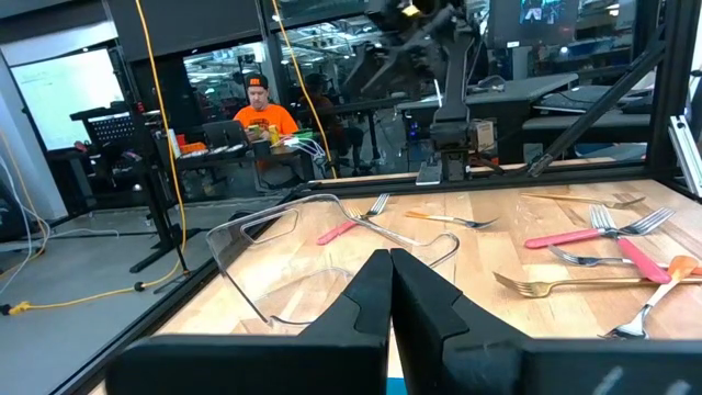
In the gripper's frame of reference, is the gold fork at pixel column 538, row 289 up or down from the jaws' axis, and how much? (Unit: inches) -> down by 6.6
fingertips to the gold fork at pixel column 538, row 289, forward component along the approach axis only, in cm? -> 23.4
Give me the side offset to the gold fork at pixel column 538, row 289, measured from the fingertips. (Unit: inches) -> right by 7.5
